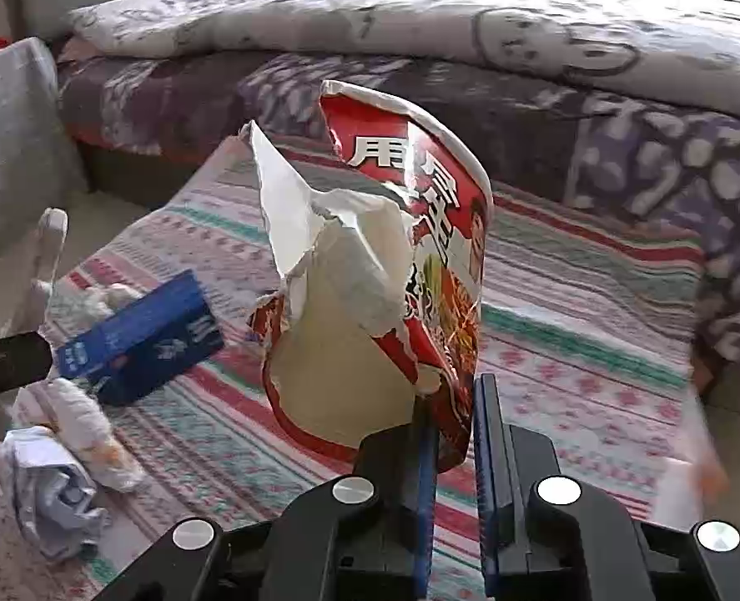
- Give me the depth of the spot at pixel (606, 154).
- 446 millimetres.
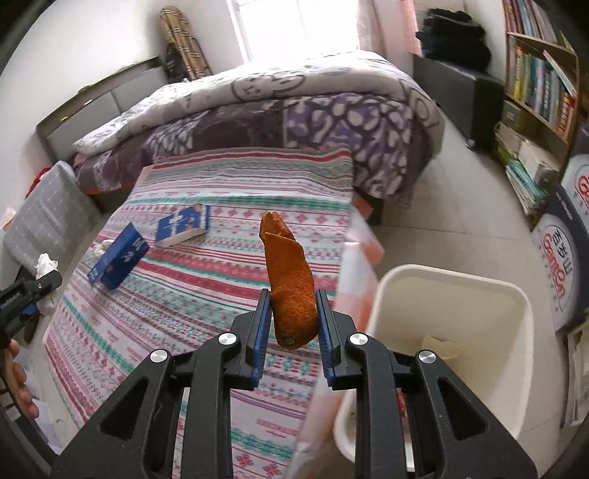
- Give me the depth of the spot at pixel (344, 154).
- 402 millimetres.
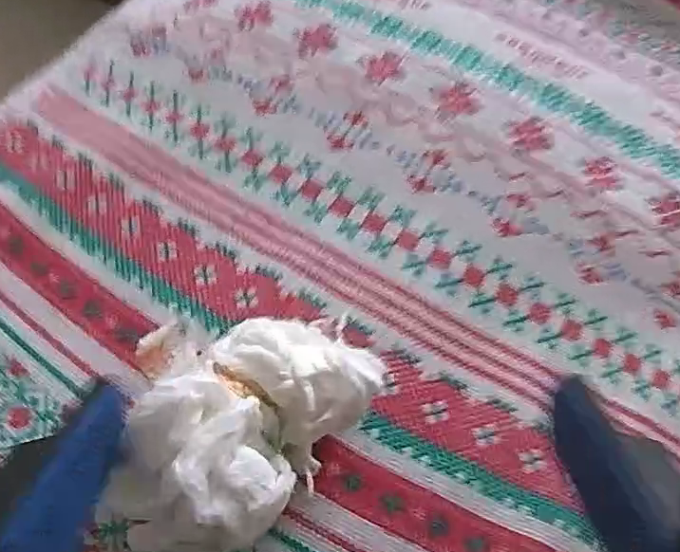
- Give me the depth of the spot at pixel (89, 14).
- 640 millimetres.
